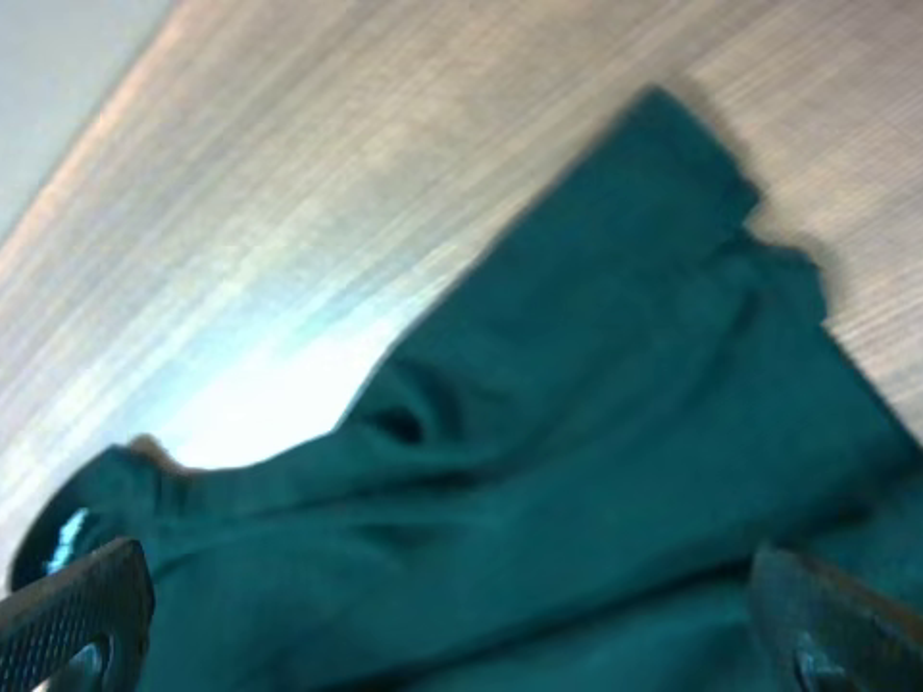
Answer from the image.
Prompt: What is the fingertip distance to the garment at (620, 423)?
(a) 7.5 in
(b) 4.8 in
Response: (a) 7.5 in

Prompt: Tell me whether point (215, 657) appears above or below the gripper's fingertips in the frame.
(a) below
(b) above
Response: (a) below

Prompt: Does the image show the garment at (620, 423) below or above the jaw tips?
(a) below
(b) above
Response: (b) above

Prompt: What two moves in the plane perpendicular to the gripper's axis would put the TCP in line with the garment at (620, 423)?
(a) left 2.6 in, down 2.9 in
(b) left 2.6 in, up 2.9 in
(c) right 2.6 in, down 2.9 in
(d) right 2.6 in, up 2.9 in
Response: (c) right 2.6 in, down 2.9 in

